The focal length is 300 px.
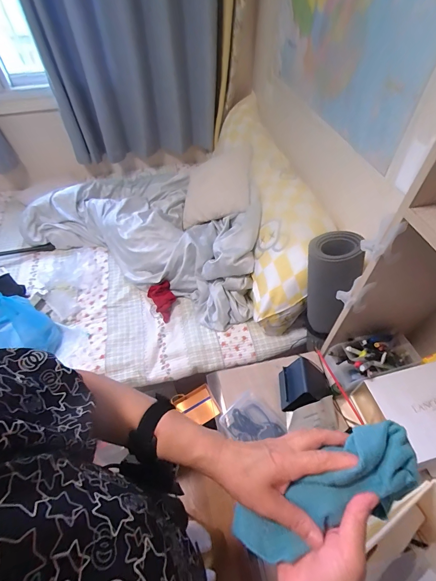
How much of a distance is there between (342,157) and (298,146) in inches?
10.97

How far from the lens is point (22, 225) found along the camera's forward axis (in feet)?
5.17

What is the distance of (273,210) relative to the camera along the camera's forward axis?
126.5cm

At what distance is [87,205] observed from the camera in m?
1.59

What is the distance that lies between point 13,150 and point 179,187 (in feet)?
3.55

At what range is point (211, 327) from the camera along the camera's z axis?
1269mm

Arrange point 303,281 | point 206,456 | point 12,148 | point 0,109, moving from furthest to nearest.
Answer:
1. point 12,148
2. point 0,109
3. point 303,281
4. point 206,456

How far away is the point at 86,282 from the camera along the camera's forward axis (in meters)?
1.43

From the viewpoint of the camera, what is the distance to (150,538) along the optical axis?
0.23 metres

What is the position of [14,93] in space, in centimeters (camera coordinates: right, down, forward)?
(-99.9, -97.1, 147.0)

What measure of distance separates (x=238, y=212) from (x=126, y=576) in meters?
1.32

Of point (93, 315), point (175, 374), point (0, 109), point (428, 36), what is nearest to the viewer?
point (428, 36)

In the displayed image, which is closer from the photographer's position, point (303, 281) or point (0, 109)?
point (303, 281)

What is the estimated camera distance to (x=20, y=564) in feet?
0.53

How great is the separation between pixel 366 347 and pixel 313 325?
0.852ft

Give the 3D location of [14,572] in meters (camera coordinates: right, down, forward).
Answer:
(-0.108, 0.150, 0.159)

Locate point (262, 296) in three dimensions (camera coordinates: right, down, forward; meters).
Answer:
(0.178, 0.026, 1.192)

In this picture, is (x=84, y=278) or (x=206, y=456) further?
(x=84, y=278)

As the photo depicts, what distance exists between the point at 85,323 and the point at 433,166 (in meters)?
1.29

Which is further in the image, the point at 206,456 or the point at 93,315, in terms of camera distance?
the point at 93,315

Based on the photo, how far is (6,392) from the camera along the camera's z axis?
258 mm

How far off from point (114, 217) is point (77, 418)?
50.44 inches

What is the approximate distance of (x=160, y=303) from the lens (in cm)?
133.6
